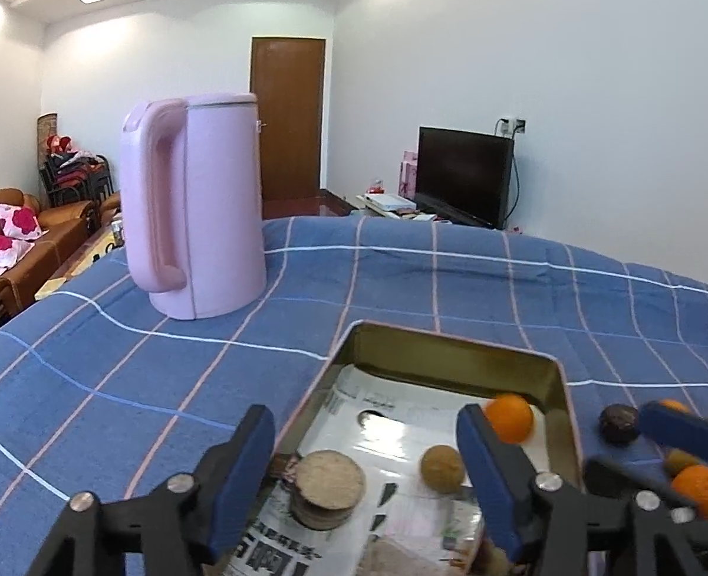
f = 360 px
Ranking the point at (320,164) and the point at (618,115) by depth, the farther comes out as the point at (320,164).
Of the point at (340,429) and the point at (92,179), the one farther from the camera is the point at (92,179).
The range offset of the point at (427,212) beyond the point at (284,523) is 191 centimetres.
Measured from the camera, the point at (444,215) is 192 centimetres away.
